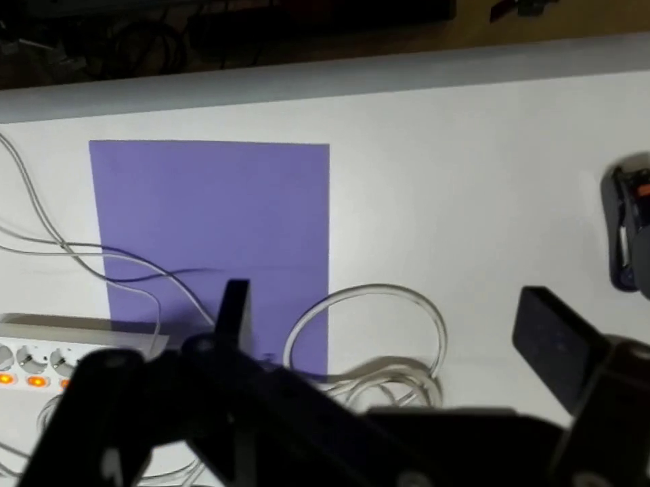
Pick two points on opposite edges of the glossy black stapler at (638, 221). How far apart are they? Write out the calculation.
Physical span ≈ 12.2 cm
Endpoints: (634, 171), (646, 297)
Span in pixels = √((646 - 634)² + (297 - 171)²) = 127 px
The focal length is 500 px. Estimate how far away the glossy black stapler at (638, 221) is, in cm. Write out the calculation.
Depth = focal length · physical span / span in pixels = 500 · 12.2 / 127 = 48.0 cm
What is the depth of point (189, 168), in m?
0.537
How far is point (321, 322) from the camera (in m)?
0.575
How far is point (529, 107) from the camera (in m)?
0.487
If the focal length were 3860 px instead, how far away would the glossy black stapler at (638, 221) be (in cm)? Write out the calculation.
Depth = focal length · physical span / span in pixels = 3860 · 12.2 / 127 = 370.8 cm
